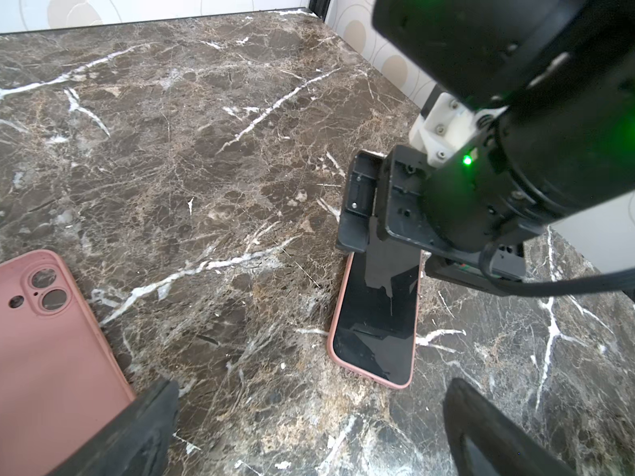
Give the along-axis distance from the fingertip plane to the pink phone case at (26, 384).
1.9 inches
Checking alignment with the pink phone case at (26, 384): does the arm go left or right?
left
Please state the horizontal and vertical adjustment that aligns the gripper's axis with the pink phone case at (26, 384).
6.6 inches to the left, 2.2 inches down
